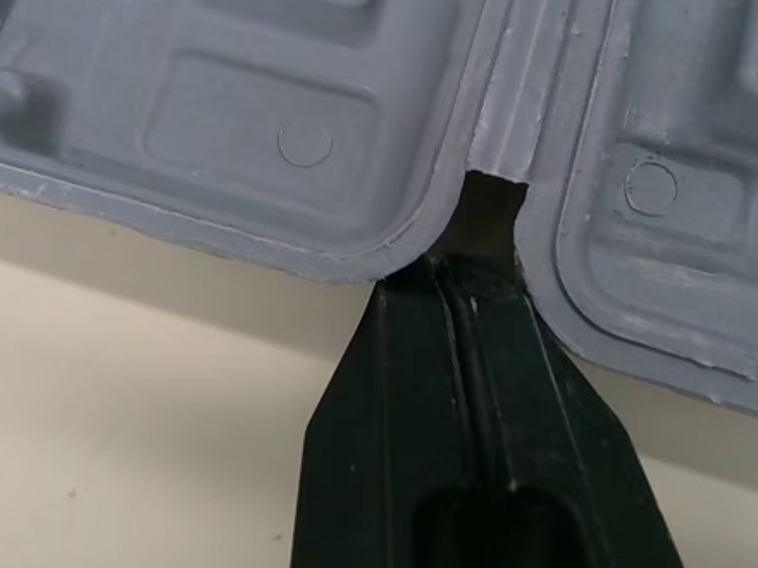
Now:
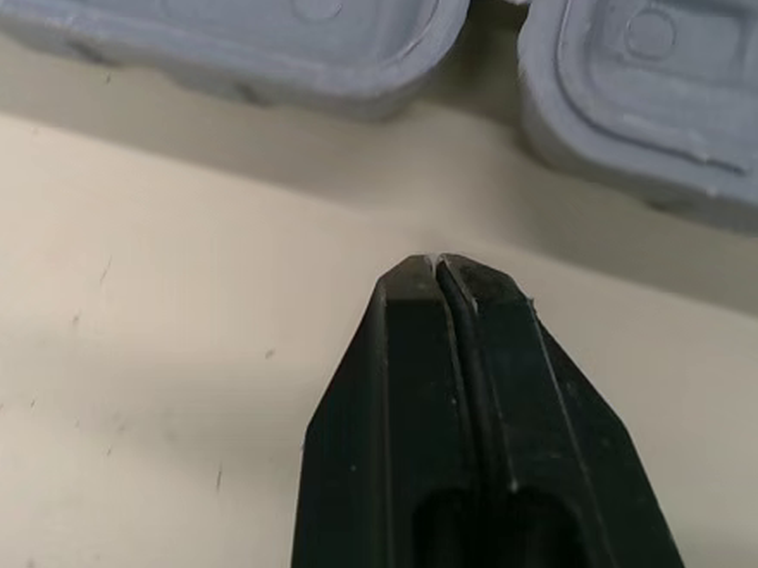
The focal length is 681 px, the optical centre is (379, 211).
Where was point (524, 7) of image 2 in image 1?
[522, 187]
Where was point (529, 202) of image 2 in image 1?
hidden
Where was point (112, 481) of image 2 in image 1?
out of view
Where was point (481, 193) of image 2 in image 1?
hidden
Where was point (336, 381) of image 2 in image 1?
on the gripper
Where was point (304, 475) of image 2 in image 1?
on the gripper
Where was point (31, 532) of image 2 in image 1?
out of view
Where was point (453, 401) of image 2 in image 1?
on the gripper
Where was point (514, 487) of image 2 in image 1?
on the gripper
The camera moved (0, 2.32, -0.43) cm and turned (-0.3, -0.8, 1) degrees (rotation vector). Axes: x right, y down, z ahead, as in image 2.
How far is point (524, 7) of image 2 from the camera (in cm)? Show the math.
Same point in image 1: (522, 187)
Lens distortion: small
Without the rotation = (522, 187) rotated by (0.3, 0.8, -1) degrees = (532, 181)
Shift in y = 181 - 7 = 174 px
Pixels from centre = 181 - 211 = -30 px
Depth = (focal length * move down - pixels from centre * move ahead) / shift = (681 * 2.32 - (-30) * (-0.43)) / 174 = (1579.92 - 12.9) / 174 = 1567.02 / 174 = 9.0 cm
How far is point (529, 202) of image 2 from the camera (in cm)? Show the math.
Same point in image 1: hidden, so can't triangulate
Depth by eye: about 10.4 cm
